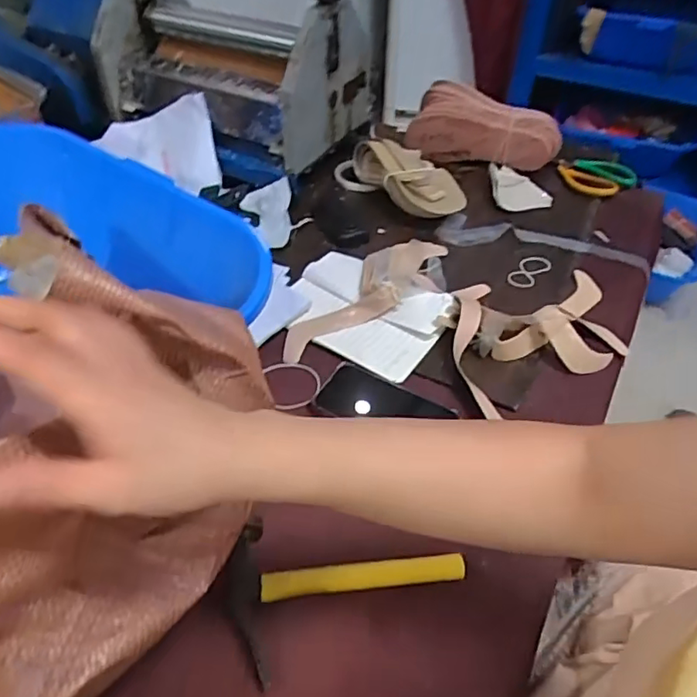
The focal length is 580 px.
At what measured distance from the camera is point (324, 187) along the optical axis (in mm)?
954

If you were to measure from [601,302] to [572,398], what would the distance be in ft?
0.570

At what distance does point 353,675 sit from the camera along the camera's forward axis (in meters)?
0.441

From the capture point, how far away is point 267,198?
922mm

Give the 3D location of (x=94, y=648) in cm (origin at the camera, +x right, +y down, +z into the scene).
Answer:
(-15.2, 17.9, 34.9)

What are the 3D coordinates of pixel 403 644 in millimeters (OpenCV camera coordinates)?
(43, 230, 454)

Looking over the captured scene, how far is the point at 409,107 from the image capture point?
2.649m

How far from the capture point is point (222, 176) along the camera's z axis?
92.3cm

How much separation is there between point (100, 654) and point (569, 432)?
1.009 feet

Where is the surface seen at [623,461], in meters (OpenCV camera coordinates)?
(0.149, 0.061, 0.317)

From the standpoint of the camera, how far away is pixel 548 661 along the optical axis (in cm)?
57.0

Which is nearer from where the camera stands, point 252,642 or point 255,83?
point 252,642

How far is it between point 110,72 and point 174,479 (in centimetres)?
85.4

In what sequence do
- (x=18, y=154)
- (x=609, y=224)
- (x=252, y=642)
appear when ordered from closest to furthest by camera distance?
(x=252, y=642), (x=18, y=154), (x=609, y=224)

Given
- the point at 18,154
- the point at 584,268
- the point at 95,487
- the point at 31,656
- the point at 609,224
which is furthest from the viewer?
the point at 609,224

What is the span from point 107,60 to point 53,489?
0.846m

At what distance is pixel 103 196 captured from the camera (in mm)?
667

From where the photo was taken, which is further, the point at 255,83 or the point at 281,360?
the point at 255,83

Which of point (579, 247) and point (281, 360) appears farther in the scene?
point (579, 247)

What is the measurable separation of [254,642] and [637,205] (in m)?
0.835

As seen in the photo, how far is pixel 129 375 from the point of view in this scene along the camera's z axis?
279 millimetres

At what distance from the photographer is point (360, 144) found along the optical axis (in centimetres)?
94.9

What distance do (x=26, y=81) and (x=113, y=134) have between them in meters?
0.136
